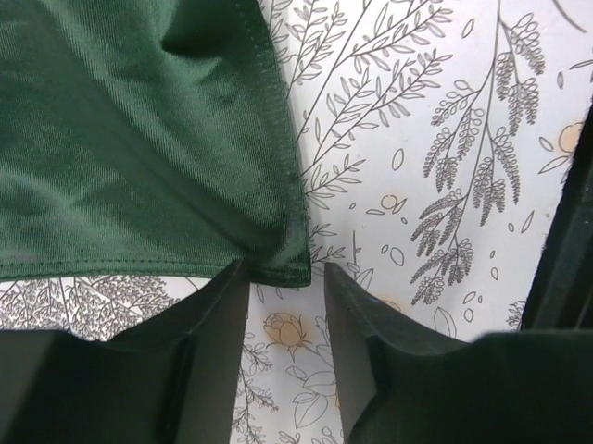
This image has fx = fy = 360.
Depth to the spot at pixel (201, 240), please. Round it. Write numbers in words.
fifteen centimetres

Estimate, in the real 3D scene, the distance from the spot at pixel (396, 70) to the spot at pixel (394, 303). Round it. Write numbers in words.
nine centimetres

What's the camera's distance to the spot at pixel (394, 303)? Round it. Write numbers in words.
sixteen centimetres

